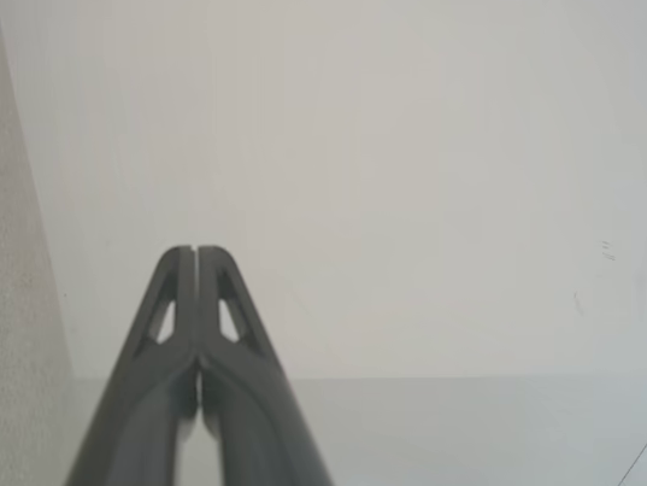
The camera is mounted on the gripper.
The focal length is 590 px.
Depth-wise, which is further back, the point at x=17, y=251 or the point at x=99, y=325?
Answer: The point at x=99, y=325.
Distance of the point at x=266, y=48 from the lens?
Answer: Around 55.5 cm.
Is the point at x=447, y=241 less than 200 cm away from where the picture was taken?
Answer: Yes.
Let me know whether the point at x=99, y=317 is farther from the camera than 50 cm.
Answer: Yes.
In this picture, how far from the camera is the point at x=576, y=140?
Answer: Around 63.9 cm.
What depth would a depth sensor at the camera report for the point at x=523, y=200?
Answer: Around 67.4 cm.
